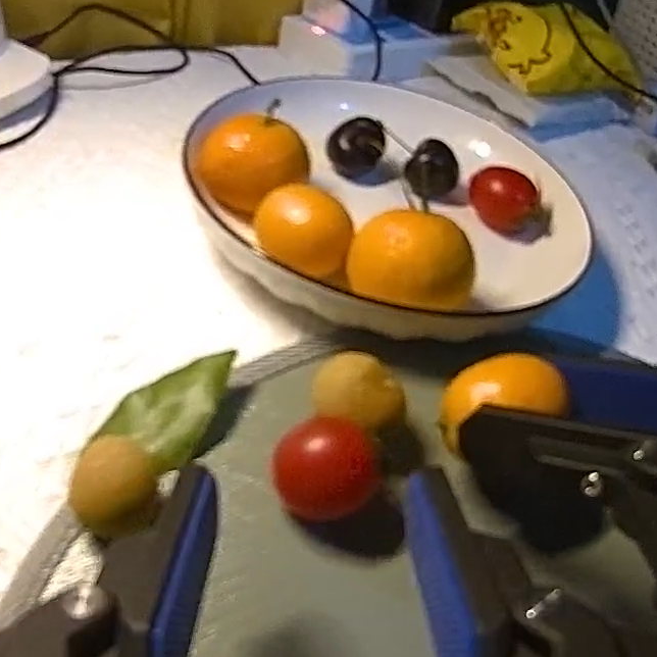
Suppose a toss meant for the red cherry tomato at (324,465) hit the green leaf at (166,414) instead. Did it go wide to the left or right of the target, as seen by the camera?
a. left
b. right
=> a
If the photo were cut vertically halfway between the red cherry tomato at (324,465) and the green leaf at (166,414), would the red cherry tomato at (324,465) be on the left or right piece?
a. left
b. right
=> b
